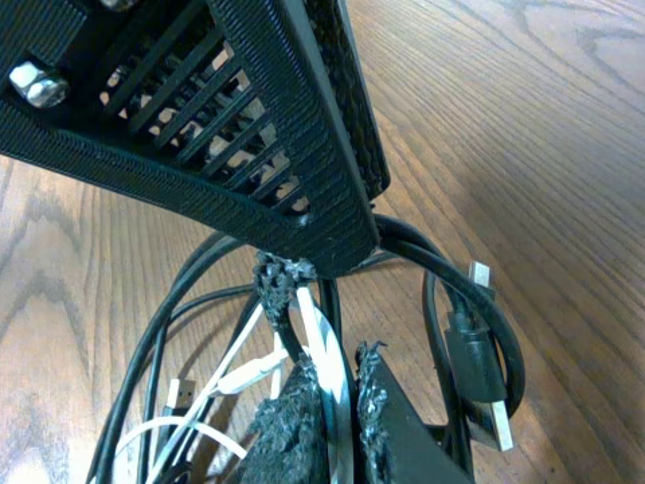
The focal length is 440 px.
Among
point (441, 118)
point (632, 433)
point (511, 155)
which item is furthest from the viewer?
point (441, 118)

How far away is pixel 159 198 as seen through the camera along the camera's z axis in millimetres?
81

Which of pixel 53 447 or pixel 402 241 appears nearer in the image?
pixel 402 241

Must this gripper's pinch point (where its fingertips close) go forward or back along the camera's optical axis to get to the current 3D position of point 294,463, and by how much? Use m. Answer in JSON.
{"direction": "back", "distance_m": 0.034}

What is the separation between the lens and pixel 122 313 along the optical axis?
0.890ft

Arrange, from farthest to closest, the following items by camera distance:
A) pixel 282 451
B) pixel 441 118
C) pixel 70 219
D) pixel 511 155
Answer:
pixel 70 219 > pixel 441 118 > pixel 511 155 > pixel 282 451

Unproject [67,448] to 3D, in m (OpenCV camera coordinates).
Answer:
(-0.130, 0.106, 0.223)

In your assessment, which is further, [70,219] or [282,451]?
[70,219]

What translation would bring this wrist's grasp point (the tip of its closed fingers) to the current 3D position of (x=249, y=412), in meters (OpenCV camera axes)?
(-0.037, 0.049, 0.118)

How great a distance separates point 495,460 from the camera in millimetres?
176

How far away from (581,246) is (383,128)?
162 millimetres

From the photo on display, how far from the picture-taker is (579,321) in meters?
0.204

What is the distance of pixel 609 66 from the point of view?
31.6 cm

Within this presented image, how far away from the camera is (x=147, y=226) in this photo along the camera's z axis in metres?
0.318

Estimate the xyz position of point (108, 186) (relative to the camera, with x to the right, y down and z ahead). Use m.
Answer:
(-0.039, -0.010, 0.079)

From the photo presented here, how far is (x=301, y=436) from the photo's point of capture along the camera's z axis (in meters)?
0.068

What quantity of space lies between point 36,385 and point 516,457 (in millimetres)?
256

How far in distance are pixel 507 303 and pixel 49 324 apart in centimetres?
27.6

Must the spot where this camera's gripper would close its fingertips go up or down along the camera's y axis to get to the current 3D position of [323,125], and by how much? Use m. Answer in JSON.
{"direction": "up", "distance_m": 0.054}

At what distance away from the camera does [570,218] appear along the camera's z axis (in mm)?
241

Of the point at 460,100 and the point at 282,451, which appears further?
the point at 460,100

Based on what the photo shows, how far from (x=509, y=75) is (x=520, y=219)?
14.8 cm

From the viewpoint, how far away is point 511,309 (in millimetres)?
216

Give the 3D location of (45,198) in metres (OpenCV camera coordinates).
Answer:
(-0.236, -0.037, 0.371)

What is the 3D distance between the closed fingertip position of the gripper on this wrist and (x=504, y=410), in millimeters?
46

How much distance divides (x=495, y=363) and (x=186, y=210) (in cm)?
8.0

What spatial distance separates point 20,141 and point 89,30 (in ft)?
0.074
